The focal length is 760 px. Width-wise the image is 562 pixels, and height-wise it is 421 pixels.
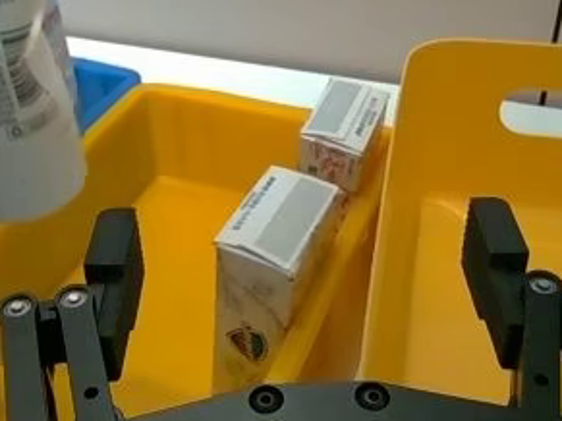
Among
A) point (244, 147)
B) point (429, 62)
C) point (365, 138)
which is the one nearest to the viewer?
point (365, 138)

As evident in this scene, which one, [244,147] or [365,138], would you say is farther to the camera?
[244,147]

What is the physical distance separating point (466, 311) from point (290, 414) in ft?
1.04

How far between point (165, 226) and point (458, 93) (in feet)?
0.64

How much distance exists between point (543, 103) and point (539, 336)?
50.6 cm

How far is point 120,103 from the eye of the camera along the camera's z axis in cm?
46.6

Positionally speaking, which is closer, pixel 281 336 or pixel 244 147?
pixel 281 336

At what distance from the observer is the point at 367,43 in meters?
0.62

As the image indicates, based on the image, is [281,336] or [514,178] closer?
[281,336]

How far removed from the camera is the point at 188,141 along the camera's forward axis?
19.21 inches

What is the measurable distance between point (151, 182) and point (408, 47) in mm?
248

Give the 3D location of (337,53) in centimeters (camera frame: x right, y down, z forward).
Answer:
(4.8, -13.5, 63.9)

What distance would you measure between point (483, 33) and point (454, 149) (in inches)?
6.78

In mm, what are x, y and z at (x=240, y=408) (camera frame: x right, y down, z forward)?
(-6, 30, 121)

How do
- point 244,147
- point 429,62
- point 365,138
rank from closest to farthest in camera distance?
1. point 365,138
2. point 429,62
3. point 244,147

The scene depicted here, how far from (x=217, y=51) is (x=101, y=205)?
0.893ft

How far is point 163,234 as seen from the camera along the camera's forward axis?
0.47 meters

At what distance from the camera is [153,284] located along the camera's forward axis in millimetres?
441

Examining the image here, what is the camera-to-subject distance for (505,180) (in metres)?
0.47

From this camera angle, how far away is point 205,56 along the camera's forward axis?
27.04 inches

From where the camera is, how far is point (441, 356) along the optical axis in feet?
1.30

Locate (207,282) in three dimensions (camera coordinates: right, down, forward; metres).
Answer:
(-0.042, 0.041, 0.443)

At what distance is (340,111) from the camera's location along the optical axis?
1.201 ft
